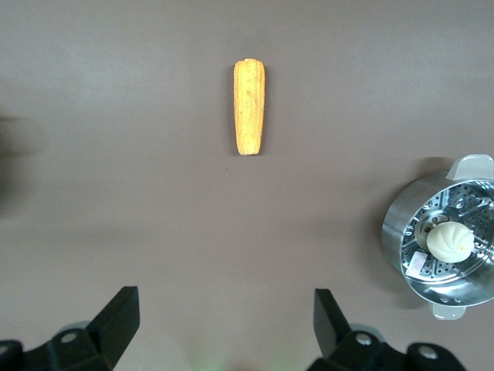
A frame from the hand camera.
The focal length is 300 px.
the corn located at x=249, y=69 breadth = 0.048 meters
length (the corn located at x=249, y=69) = 0.152 meters
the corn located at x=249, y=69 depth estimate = 0.472 meters
